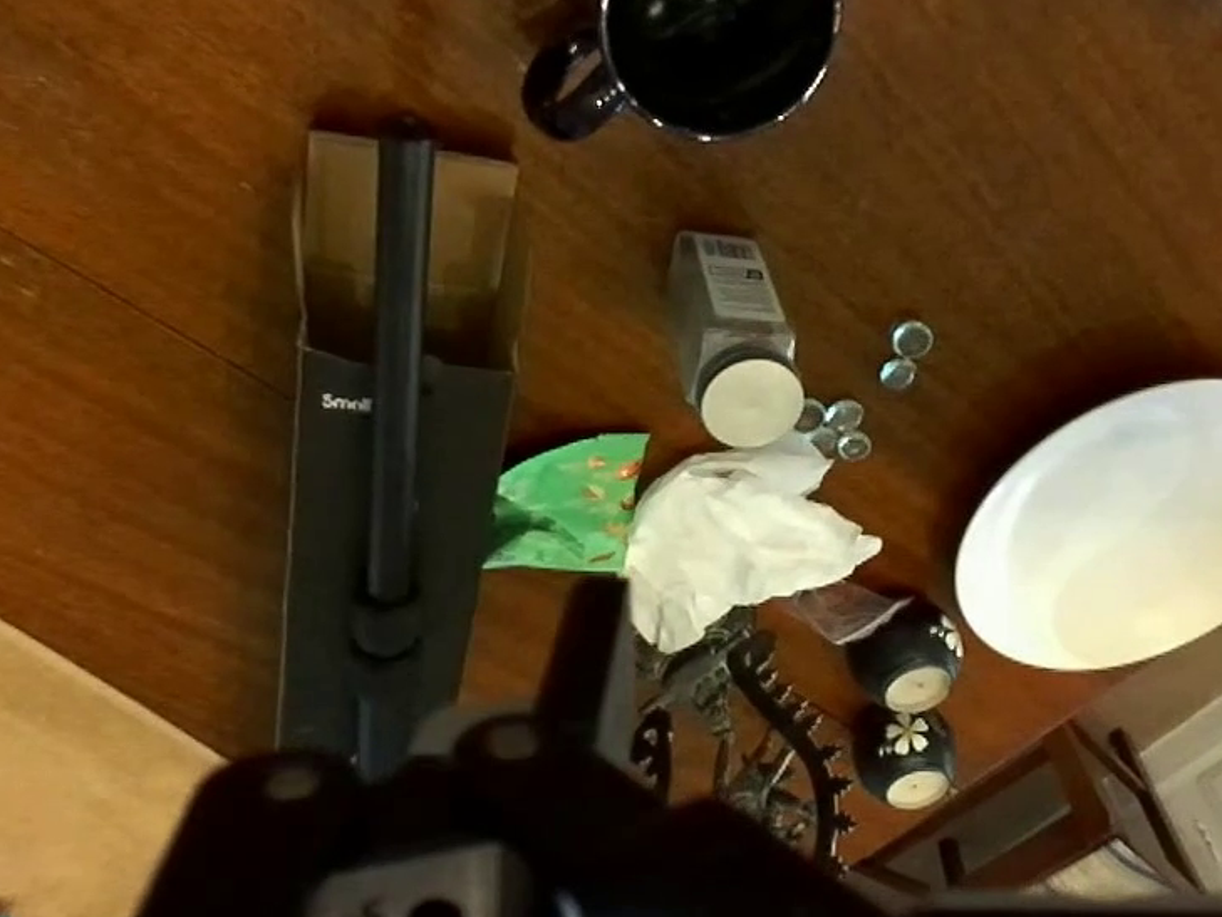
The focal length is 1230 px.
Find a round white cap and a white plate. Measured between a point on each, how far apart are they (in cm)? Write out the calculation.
Round white cap: at (753, 399), depth ≈ 49.4 cm
White plate: at (1145, 523), depth ≈ 72.4 cm
Gap across the image ≈ 24.2 cm
Depth gap = 72.4 - 49.4 = 23.0 cm
Total distance = sqrt(gap across the image^2 + depth gap^2) = sqrt(24.2^2 + 23.0^2) = 33.4 cm
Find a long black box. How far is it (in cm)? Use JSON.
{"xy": [327, 535], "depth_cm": 55.1}
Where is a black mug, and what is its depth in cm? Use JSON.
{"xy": [723, 20], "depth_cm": 48.1}
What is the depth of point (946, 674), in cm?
70.8
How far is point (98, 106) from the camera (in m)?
0.48
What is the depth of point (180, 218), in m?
0.52
